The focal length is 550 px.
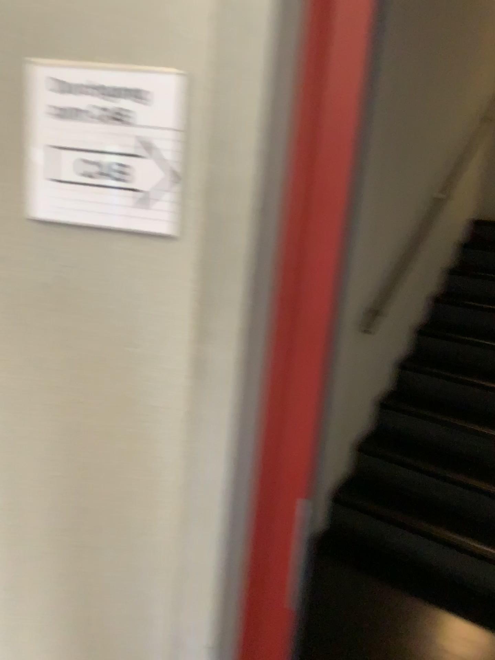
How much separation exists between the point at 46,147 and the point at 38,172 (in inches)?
1.5

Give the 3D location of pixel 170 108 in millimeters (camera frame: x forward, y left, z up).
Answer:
(711, 99, 279)

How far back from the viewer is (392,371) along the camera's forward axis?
3.12m

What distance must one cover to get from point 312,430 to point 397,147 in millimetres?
1871

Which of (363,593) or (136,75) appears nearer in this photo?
(136,75)

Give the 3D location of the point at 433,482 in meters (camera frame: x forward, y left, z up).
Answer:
(2.68, -0.91, -0.78)

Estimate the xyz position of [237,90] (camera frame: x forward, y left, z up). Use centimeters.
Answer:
(69, 1, 29)

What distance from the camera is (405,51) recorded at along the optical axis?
2225 mm

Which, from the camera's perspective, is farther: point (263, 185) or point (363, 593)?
point (363, 593)

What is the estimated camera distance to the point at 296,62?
2.37 ft

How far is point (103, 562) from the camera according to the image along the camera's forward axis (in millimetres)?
905

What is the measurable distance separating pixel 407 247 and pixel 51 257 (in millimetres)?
2275

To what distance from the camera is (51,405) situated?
2.81 ft

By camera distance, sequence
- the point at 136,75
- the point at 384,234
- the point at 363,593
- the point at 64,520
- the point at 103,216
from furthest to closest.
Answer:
the point at 384,234, the point at 363,593, the point at 64,520, the point at 103,216, the point at 136,75

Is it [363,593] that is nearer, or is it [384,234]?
[363,593]

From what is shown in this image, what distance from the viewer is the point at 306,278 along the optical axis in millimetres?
823

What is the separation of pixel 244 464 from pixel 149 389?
0.18 m

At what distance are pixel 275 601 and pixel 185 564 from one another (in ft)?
0.68

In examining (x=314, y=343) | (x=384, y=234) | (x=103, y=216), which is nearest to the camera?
(x=103, y=216)

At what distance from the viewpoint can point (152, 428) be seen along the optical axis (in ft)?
2.73

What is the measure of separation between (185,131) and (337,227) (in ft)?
0.83

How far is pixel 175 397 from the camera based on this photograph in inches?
31.9

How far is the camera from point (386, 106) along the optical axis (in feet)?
7.27
